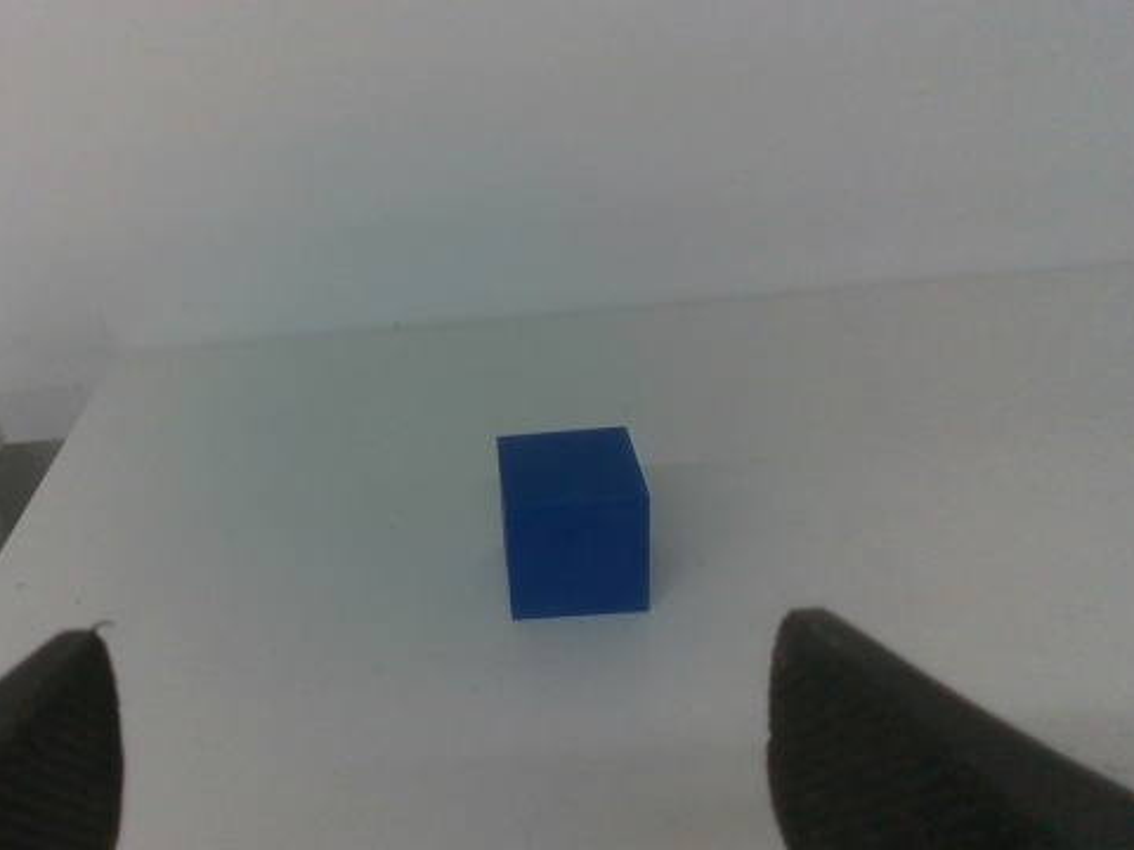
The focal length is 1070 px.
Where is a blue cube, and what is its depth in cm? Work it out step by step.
Position in the image: (572, 520)
Endpoints: (570, 430), (584, 613)
Span in pixels = sqrt((584 - 570)**2 + (613 - 430)**2) = 184 px
Real span ~ 6.8 cm
Distance = focal length * real span / span in pixels = 1070 * 6.8 / 184 = 39.5 cm
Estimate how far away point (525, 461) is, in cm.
39.3
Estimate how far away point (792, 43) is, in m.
0.55
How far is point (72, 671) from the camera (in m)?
0.10
